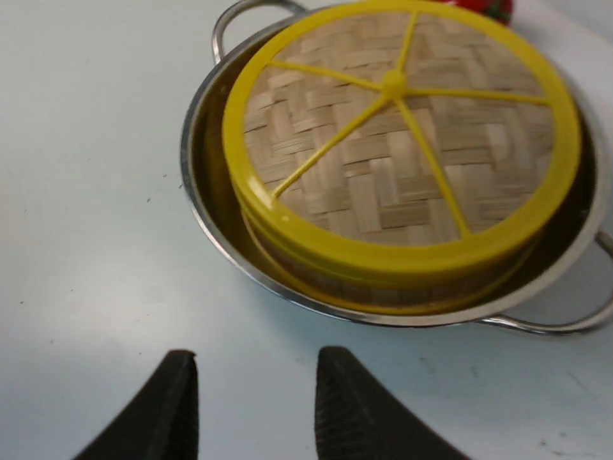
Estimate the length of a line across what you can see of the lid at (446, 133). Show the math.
Real size ≈ 22.0 cm
Edge pixels: (230, 170), (575, 112)
Size in pixels = √((575 − 230)² + (170 − 112)²) = 350 px
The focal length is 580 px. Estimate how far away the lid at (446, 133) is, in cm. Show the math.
Distance = focal length × real size ÷ size in pixels = 580 × 22.0 ÷ 350 = 36.5 cm
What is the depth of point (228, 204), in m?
0.421
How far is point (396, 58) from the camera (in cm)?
40.2
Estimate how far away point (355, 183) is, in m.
0.360
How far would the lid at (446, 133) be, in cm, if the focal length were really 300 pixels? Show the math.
Distance = focal length × real size ÷ size in pixels = 300 × 22.0 ÷ 350 = 18.9 cm
